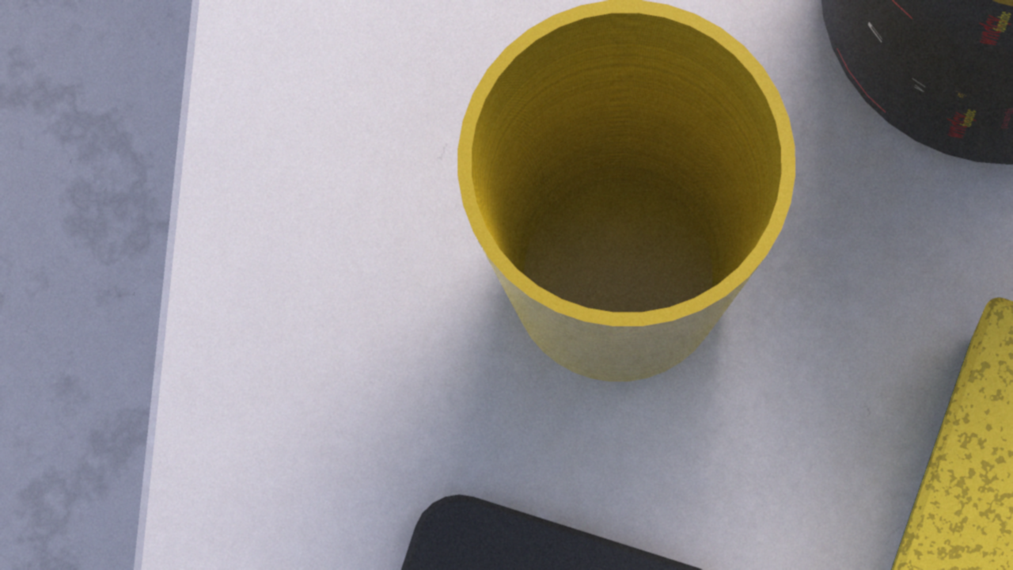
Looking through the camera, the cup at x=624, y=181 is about 1029 mm away.
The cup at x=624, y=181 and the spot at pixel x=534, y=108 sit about 70 mm from each other.
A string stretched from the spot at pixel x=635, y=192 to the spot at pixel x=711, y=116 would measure 65 mm.
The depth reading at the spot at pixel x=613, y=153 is 1011 mm.
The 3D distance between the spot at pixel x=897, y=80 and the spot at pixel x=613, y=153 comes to 69 mm.
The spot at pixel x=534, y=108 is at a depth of 964 mm.
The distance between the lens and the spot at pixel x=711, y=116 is 968 mm.
